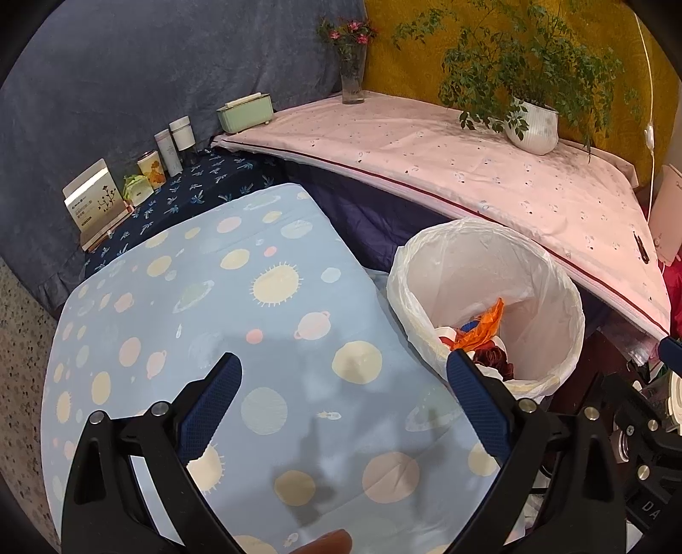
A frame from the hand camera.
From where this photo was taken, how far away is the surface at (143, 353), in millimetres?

About 266 millimetres

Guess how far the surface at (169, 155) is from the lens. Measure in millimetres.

About 751 millimetres

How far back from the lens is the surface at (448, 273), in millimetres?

About 383 millimetres

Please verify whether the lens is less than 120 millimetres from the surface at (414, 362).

No

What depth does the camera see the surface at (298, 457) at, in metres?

About 0.19 metres

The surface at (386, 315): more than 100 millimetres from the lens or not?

Yes

